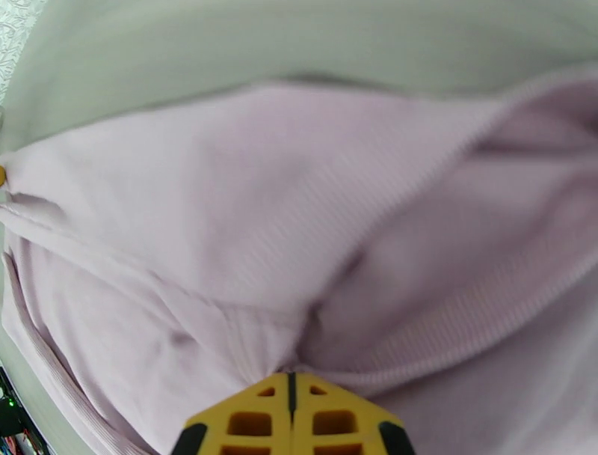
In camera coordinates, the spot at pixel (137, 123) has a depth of 13cm.
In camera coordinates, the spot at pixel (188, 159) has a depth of 12cm.
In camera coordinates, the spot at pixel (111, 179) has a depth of 13cm.
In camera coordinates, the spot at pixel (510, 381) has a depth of 7cm.
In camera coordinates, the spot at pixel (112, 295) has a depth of 13cm.
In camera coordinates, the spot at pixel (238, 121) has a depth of 11cm.
